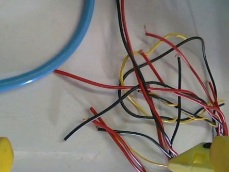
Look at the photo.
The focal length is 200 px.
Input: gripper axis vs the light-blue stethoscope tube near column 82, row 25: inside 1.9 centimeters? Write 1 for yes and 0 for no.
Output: 0
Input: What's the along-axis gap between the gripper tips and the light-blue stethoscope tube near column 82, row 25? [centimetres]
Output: 10.9 centimeters more.
